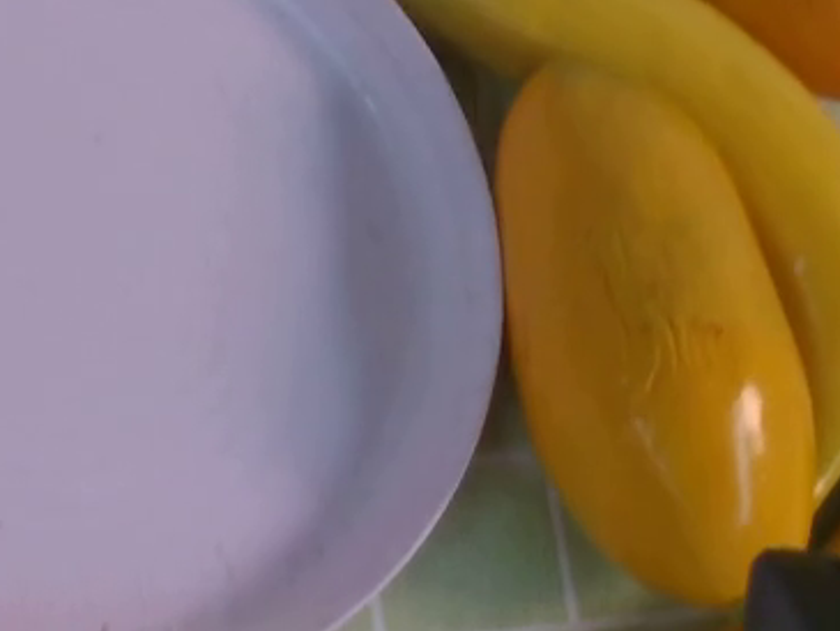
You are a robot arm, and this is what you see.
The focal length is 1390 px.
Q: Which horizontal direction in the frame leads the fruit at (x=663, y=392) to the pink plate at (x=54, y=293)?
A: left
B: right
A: A
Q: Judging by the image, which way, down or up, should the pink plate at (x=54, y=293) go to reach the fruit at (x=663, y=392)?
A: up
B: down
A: B
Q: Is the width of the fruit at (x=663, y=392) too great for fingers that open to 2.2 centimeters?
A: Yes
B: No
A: A
